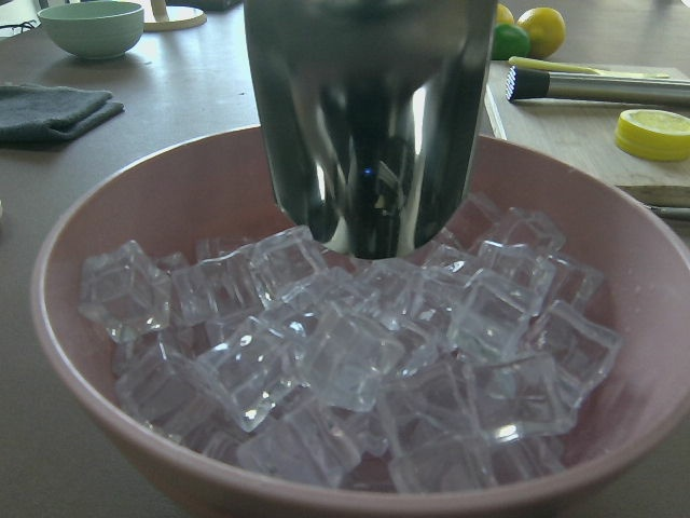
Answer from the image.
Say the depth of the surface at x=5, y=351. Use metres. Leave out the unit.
0.249
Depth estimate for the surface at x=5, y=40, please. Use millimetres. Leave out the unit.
760
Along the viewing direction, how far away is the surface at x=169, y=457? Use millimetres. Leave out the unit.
91
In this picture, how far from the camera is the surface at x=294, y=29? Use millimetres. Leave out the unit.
142
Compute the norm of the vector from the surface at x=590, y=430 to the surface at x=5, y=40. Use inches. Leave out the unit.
36.8
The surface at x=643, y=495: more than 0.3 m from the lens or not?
nope
